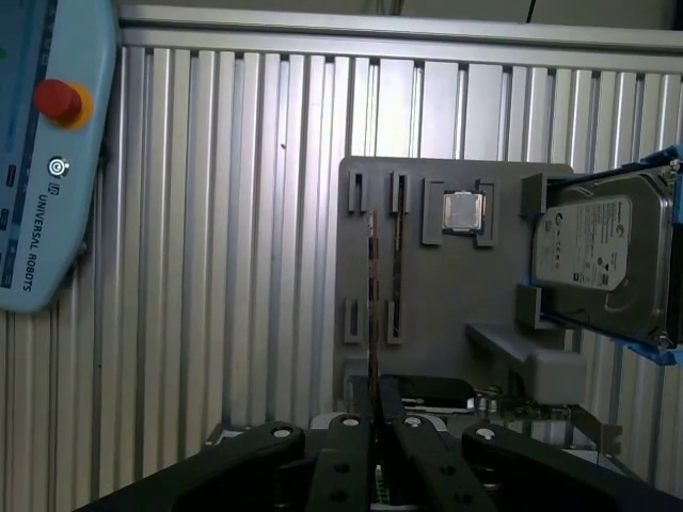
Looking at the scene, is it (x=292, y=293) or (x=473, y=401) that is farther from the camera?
(x=292, y=293)

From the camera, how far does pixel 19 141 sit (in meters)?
0.34

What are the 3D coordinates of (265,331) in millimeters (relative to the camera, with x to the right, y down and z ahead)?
(-69, 63, 377)

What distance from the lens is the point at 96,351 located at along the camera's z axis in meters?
0.38

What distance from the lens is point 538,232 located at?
0.35 meters

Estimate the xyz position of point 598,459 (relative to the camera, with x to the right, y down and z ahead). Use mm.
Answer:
(230, 178, 374)

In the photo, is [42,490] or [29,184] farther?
[42,490]

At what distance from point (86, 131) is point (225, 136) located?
107mm

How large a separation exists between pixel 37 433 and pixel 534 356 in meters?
0.43

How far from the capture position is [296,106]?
36.9 centimetres

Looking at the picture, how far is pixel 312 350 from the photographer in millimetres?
378

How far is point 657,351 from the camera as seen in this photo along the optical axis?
23.0 cm

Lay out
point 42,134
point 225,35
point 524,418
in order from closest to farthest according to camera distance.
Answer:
1. point 524,418
2. point 42,134
3. point 225,35

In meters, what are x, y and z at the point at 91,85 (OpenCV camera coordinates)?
(-0.198, -0.138, 0.329)

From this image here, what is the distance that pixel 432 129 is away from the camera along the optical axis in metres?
0.37

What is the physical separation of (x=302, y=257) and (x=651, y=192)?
0.25 metres

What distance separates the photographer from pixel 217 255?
37.3 cm

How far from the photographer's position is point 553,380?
237 mm

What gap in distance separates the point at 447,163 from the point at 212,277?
22.9cm

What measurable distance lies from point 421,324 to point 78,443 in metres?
0.33

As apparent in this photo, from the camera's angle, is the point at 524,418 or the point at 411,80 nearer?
the point at 524,418

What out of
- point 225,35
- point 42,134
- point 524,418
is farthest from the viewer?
point 225,35

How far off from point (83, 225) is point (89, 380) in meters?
0.14
